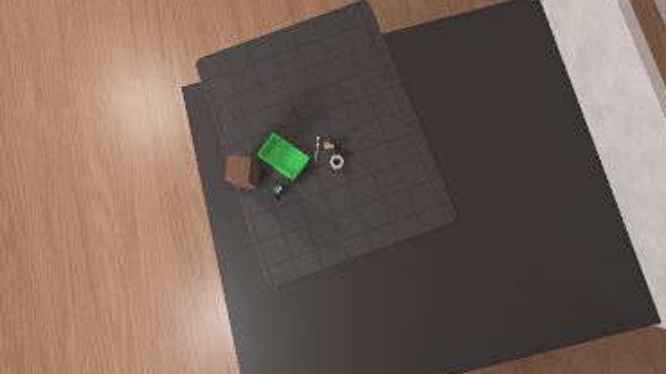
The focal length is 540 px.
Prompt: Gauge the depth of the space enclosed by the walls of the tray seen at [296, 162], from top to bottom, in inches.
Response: 0.3

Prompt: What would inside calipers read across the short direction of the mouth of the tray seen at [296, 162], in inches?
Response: 1.9

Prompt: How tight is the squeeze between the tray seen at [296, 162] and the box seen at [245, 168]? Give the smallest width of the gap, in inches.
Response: 0.6

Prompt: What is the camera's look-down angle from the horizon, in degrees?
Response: 82

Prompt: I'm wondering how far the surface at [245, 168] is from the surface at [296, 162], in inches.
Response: 5.4

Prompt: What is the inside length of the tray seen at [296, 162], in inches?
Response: 3.4

